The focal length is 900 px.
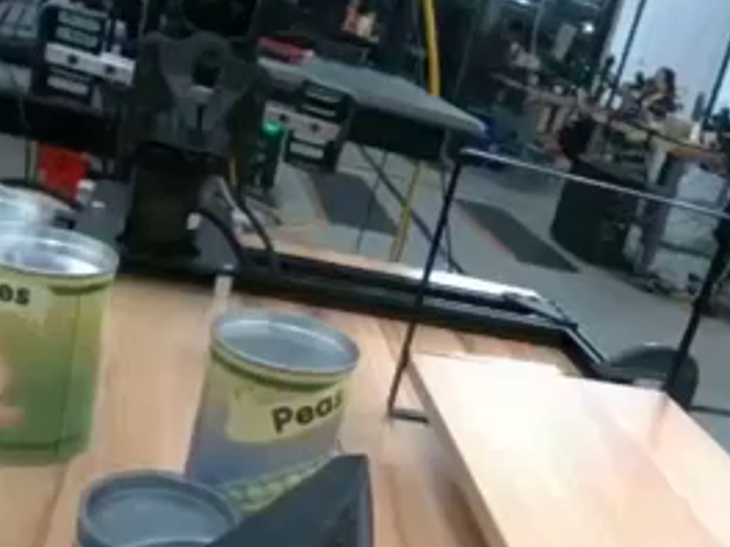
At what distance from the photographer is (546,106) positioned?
477.8cm

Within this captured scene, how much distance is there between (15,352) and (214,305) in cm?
28.7

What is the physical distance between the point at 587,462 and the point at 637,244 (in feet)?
13.522

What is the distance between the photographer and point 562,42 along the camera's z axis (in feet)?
15.567

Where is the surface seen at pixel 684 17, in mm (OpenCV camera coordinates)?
(1739, -1389, 4777)

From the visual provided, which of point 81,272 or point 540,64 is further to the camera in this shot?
point 540,64

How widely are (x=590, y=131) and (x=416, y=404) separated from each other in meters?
4.343

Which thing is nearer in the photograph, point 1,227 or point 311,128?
point 1,227

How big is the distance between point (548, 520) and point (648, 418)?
0.623 feet

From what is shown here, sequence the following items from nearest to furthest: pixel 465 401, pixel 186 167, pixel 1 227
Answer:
pixel 1 227 < pixel 465 401 < pixel 186 167

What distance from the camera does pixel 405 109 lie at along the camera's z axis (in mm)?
1102

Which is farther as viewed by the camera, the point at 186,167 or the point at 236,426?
the point at 186,167

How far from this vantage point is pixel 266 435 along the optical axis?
1.286ft

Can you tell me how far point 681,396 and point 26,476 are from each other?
52.2 cm

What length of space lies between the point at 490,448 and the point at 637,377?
29.0 cm

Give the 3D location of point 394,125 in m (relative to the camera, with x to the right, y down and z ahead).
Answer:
(0.040, -0.178, 1.109)

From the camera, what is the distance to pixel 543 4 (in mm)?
4719

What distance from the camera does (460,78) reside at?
4.814 meters

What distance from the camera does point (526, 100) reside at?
4798 millimetres

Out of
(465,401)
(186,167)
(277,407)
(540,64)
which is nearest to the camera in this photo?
(277,407)

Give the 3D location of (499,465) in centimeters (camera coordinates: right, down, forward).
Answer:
(7.2, 10.2, 46.6)

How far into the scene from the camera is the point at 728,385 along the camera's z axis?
3.168 meters

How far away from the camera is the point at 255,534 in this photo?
0.269 ft
